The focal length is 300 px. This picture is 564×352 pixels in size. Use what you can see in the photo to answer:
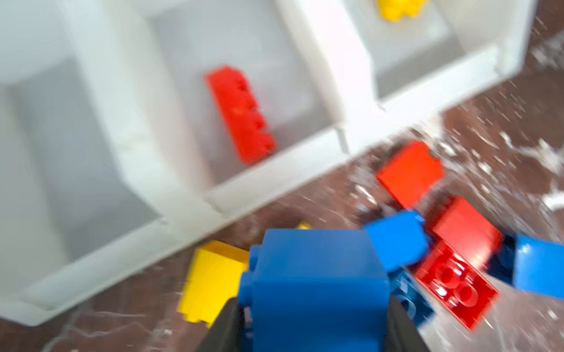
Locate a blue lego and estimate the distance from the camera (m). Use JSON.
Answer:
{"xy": [318, 283], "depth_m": 0.085}

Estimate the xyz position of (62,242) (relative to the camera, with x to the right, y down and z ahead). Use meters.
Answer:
(-0.162, 0.044, 0.248)

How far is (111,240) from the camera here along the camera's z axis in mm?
245

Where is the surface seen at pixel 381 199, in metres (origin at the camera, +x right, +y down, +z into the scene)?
(0.078, 0.017, 0.227)

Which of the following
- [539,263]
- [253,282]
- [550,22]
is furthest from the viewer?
[550,22]

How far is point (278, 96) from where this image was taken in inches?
9.24

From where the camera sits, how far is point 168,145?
0.178 meters

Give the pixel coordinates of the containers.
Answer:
(290, 17)

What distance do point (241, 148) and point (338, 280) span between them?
134 mm

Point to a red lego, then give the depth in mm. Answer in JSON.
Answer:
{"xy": [243, 115], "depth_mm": 204}

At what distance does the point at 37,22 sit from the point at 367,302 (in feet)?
0.858

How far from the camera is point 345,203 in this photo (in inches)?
9.04

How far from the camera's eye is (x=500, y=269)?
20.4cm

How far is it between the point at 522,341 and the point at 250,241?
211mm

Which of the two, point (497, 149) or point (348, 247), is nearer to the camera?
point (348, 247)

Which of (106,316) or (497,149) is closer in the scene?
(497,149)

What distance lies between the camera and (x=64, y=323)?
0.818 ft

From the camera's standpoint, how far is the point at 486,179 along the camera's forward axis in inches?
8.59

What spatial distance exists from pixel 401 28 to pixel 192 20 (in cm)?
17.2

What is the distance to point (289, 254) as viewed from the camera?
0.321 ft
